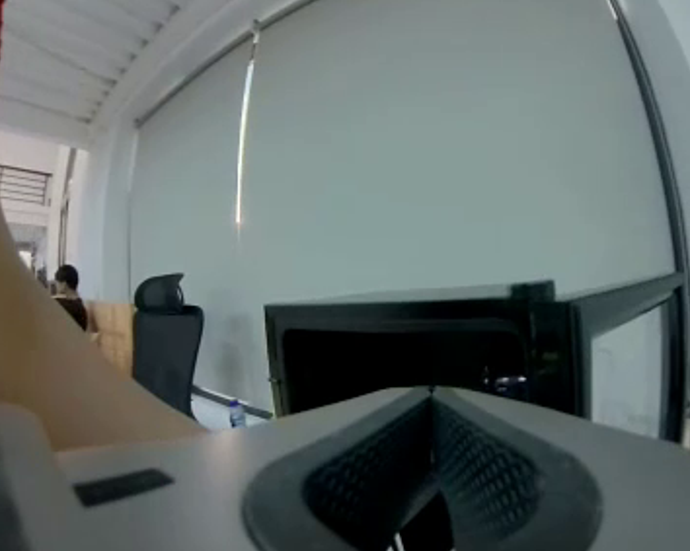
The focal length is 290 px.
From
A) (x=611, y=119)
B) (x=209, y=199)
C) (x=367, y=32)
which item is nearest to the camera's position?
(x=611, y=119)

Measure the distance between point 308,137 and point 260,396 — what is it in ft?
3.951

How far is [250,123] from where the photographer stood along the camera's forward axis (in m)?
1.455

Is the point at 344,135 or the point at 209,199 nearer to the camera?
the point at 344,135

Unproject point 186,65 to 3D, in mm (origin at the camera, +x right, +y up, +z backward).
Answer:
(-1229, 1429, -1808)

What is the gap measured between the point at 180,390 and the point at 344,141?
1217 millimetres

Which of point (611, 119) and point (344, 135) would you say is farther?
point (344, 135)

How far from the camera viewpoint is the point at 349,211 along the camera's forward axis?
43.37 inches

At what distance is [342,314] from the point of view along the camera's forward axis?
0.366m

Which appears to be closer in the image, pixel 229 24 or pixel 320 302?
pixel 320 302

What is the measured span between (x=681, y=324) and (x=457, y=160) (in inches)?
30.58

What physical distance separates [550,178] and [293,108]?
1148mm

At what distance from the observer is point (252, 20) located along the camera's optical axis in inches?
56.65

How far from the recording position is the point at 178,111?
77.80 inches

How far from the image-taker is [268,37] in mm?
1435

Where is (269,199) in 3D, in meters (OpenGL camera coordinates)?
(-0.347, 0.336, -1.349)

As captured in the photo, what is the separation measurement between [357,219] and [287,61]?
0.974 m

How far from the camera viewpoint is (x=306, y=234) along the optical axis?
4.007 ft

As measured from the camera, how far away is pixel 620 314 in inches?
7.87

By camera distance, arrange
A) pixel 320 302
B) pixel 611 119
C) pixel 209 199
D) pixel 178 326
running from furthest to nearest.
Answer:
pixel 209 199 > pixel 178 326 > pixel 611 119 > pixel 320 302

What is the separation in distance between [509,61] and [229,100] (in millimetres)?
1528

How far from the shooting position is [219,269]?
157.5cm

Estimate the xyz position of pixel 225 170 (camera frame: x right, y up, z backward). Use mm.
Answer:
(-664, 545, -1562)
